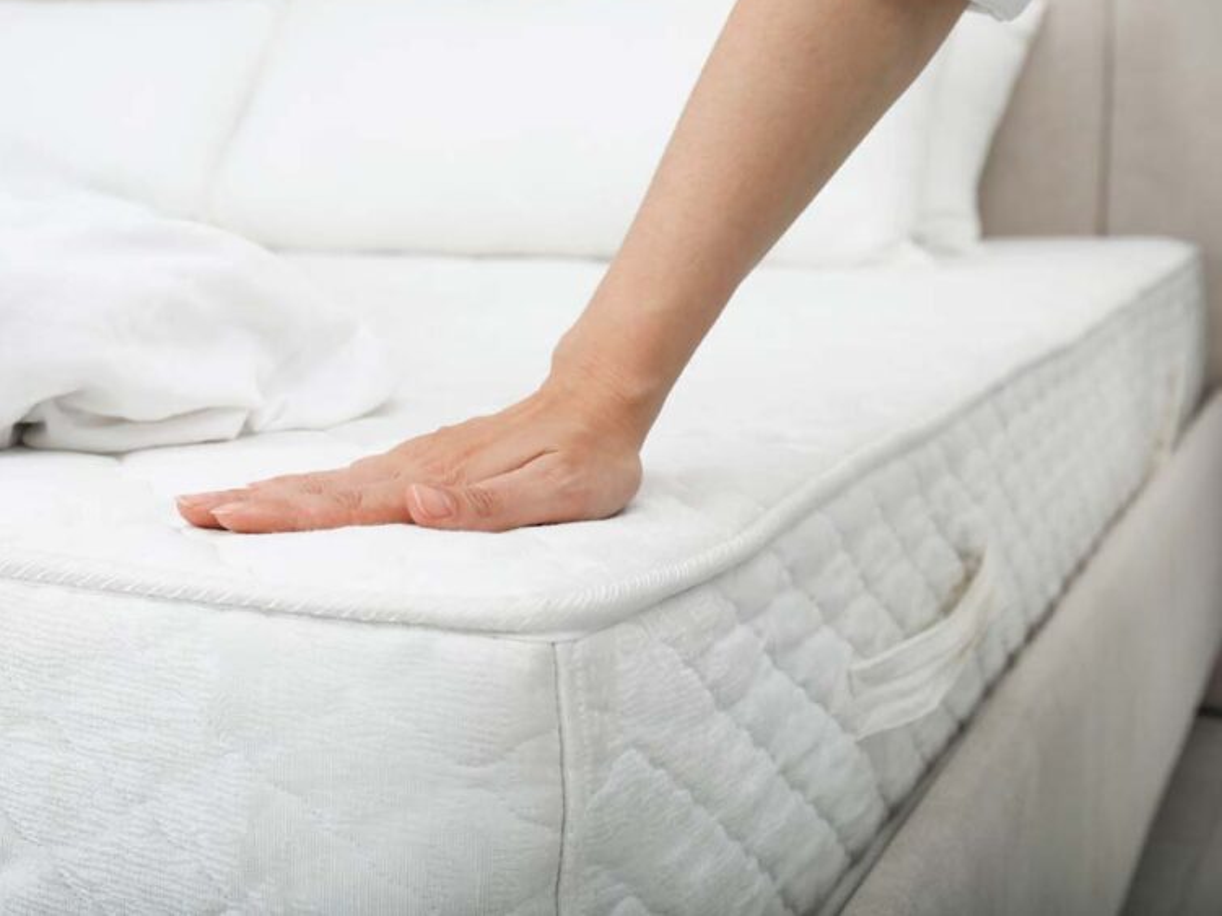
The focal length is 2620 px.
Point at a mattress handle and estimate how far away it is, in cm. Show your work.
Location: (923, 659)
Opposite edges: (853, 732), (1001, 567)
Size in pixels = sqrt((1001 - 853)**2 + (732 - 567)**2) = 222 px
Actual size ~ 11.0 cm
Depth = focal length * actual size / size in pixels = 2620 * 11.0 / 222 = 129.8 cm
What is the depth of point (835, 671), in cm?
119.7
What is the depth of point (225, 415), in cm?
131.1
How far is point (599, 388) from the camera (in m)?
1.169
